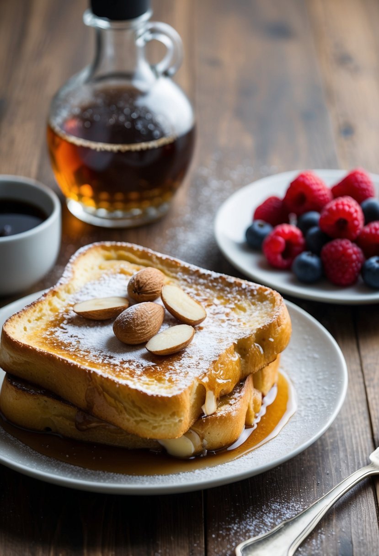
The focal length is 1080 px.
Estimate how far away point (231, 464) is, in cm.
39.7
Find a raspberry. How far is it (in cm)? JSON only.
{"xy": [342, 261], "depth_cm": 50.5}
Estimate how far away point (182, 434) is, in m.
0.393
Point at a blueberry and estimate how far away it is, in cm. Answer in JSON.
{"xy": [307, 267], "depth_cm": 50.5}
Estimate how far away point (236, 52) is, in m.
0.748
